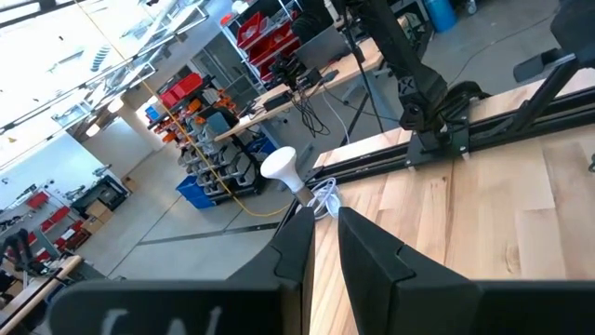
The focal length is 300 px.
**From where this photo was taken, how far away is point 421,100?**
~543 mm

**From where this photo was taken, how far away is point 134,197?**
~5417 mm

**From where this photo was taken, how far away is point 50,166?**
~4799 mm

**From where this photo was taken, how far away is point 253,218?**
~2917 mm

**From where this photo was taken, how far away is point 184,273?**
~2866 mm

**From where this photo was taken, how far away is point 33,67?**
~4395 mm

